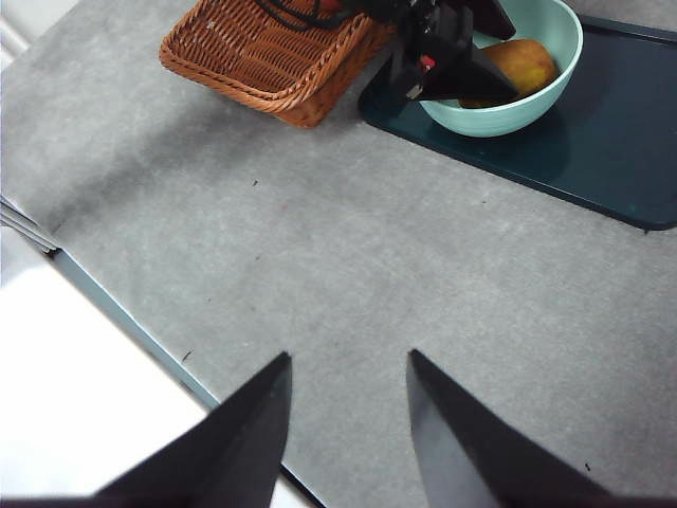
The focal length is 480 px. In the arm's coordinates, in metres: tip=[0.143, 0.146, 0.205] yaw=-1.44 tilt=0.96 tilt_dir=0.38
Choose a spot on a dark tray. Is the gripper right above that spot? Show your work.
Dark tray: pixel (600, 152)
Going straight down, the gripper lands at: (455, 467)
Offset right in the picture ≈ 0.123 m
Offset up in the picture ≈ 0.197 m
Picture right, in the arm's axes = (cos(yaw), sin(yaw)) = (cos(-1.44), sin(-1.44)) = (0.130, -0.991)
Picture up, in the arm's axes = (-sin(yaw), cos(yaw)) = (0.991, 0.130)
Move = offset right × picture right + offset up × picture up = 0.123 × (0.130, -0.991) + 0.197 × (0.991, 0.130) = (0.211, -0.096) m
Target = tip + move = (0.143, 0.146) + (0.211, -0.096) = (0.354, 0.050) m
Length of the move = √(0.211² + (-0.096)²) = 0.232 m
Lined up (within 0.02 m)? 0.232 ≥ 0.02, so no
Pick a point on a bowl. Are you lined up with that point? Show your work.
Bowl: pixel (548, 21)
Going straight down, the gripper lands at: (455, 467)
Offset right in the picture ≈ 0.105 m
Offset up in the picture ≈ 0.282 m
Picture right, in the arm's axes = (cos(yaw), sin(yaw)) = (cos(-1.44), sin(-1.44)) = (0.130, -0.991)
Picture up, in the arm's axes = (-sin(yaw), cos(yaw)) = (0.991, 0.130)
Move = offset right × picture right + offset up × picture up = 0.105 × (0.130, -0.991) + 0.282 × (0.991, 0.130) = (0.293, -0.067) m
Target = tip + move = (0.143, 0.146) + (0.293, -0.067) = (0.436, 0.079) m
Length of the move = √(0.293² + (-0.067)²) = 0.301 m
Lined up (within 0.02 m)? 0.301 ≥ 0.02, so no
